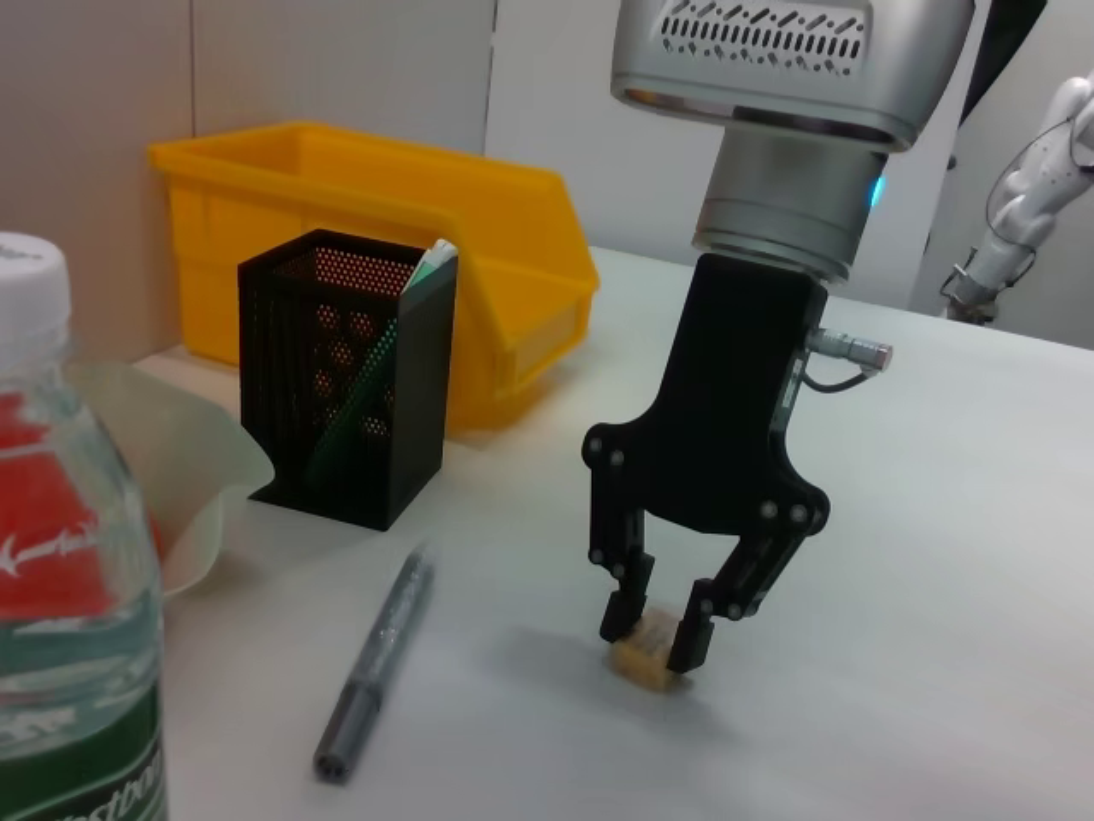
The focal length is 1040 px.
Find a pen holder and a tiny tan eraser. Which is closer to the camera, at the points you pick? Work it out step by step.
Pen holder: pixel (344, 351), depth ≈ 42.9 cm
Tiny tan eraser: pixel (640, 657), depth ≈ 37.8 cm
Comparison: 37.8 < 42.9
Answer: tiny tan eraser
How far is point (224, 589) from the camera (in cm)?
40.9
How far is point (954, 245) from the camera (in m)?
2.632
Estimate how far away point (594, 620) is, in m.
0.417
